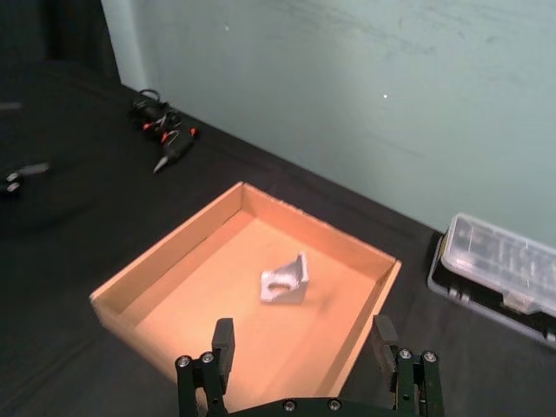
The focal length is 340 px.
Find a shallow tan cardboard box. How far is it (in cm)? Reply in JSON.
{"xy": [195, 278], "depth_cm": 34.4}
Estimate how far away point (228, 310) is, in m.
0.321
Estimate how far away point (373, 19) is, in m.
0.603
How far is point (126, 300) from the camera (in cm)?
30.7
